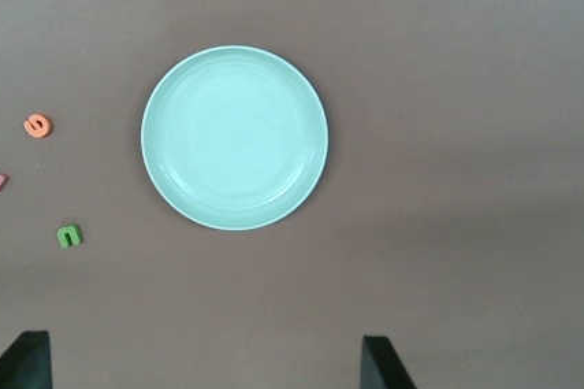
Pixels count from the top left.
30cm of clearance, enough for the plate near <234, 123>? yes
